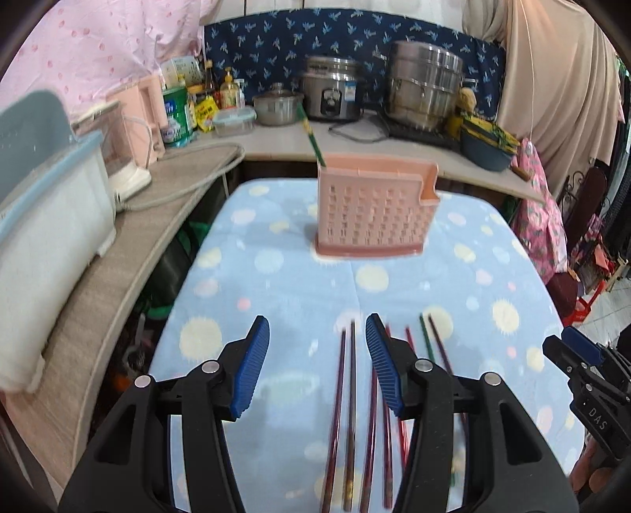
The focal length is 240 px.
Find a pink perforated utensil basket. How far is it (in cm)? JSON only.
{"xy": [378, 203], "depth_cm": 31.4}
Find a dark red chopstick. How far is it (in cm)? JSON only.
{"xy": [334, 437], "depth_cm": 20.1}
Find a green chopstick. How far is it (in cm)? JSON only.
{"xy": [323, 164], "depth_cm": 30.1}
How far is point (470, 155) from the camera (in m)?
0.671
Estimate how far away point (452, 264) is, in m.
0.374
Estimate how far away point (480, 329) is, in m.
0.284
